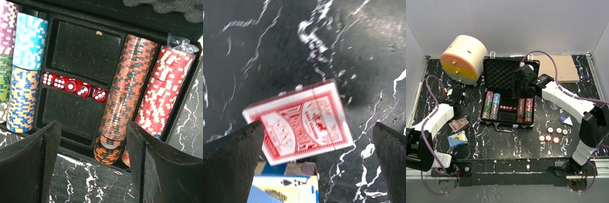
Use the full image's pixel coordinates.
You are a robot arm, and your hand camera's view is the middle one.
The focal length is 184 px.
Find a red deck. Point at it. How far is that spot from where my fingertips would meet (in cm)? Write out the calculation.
Where the fingertips would meet: at (317, 125), depth ≈ 14.9 cm
Red deck: at (301, 122), depth ≈ 17.0 cm
Ahead = object depth - fingertip depth = 17.0 - 14.9 = 2.1 cm
Right of the fingertips ≈ -1.5 cm
Down from the fingertips ≈ 0.0 cm
Straight-line distance = sqrt(ahead^2 + right^2 + down^2) = sqrt(2.1^2 + (-1.5)^2 + 0.0^2) = 2.6 cm
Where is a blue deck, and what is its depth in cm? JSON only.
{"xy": [288, 186], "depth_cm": 19.7}
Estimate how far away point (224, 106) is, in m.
0.19
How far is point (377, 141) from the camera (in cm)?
13.8
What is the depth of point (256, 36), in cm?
16.1
